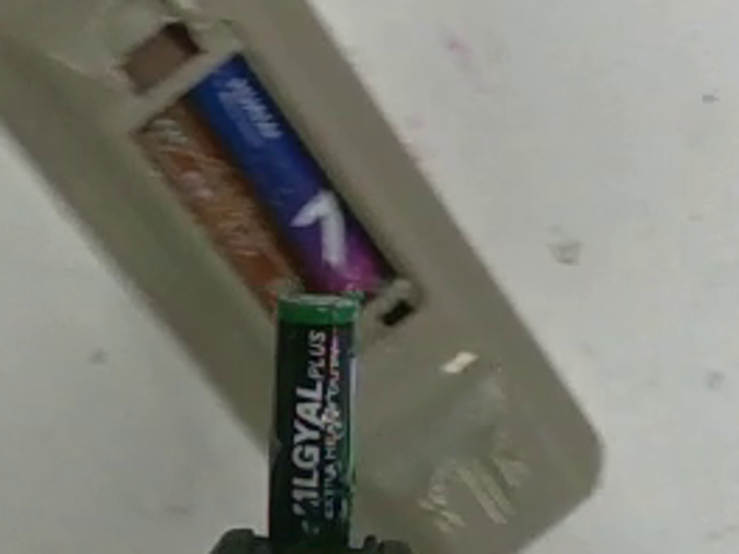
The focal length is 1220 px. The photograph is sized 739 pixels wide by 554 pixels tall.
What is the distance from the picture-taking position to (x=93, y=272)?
0.681 feet

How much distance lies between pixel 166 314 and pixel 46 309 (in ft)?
0.082

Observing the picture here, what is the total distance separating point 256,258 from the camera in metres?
0.194

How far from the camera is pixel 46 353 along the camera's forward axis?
0.208 metres

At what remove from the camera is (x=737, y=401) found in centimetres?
25.1

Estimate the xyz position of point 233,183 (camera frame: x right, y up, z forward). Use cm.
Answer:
(-2.1, 1.4, 19.1)

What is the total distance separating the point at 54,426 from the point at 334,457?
0.291ft

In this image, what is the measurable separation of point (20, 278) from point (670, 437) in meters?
0.132

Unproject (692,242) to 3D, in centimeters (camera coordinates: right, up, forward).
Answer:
(6.2, 0.6, 24.0)

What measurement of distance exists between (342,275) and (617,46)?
70 mm

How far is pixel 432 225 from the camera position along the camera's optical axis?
0.663 ft

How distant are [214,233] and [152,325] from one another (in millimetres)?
29

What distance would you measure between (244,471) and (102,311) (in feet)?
0.132

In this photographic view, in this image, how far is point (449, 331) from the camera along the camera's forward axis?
20.5cm

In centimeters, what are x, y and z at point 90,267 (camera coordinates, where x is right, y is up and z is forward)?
(-4.8, 0.1, 20.7)

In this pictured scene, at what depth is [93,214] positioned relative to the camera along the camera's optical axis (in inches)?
7.43

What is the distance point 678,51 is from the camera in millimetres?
230

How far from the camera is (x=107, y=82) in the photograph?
18.2 cm
